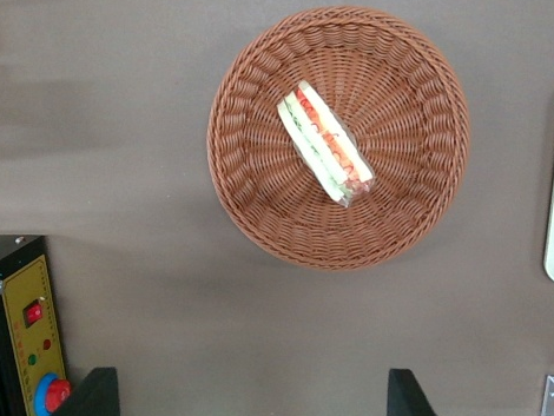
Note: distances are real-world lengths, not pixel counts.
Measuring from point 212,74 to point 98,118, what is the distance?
0.501 ft

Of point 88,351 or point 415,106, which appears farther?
point 88,351

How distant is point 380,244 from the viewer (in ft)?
1.837

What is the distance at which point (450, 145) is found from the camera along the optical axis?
51.6 centimetres

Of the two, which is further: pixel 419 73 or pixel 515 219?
pixel 515 219

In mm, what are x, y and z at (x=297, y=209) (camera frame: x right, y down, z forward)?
(26, 2, 579)

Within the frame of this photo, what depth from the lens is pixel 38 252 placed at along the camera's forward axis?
0.593 m

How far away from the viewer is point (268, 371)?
0.652 m

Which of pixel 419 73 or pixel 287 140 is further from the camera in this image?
pixel 287 140

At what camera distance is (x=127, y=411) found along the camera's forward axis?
2.227 ft

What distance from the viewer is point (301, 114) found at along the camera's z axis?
19.97 inches

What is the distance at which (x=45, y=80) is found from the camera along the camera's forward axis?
56.6 centimetres

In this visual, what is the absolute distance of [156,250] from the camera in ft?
2.013

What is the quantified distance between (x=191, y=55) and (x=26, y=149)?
24.2 centimetres

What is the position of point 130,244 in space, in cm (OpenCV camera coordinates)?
(-19.5, 4.9, 61.3)

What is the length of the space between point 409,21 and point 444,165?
0.561 ft

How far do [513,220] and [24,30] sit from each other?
645mm

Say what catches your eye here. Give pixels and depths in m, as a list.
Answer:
- round reddish-brown wicker basket (254,200): 0.567 m
- sandwich (323,144): 0.476 m
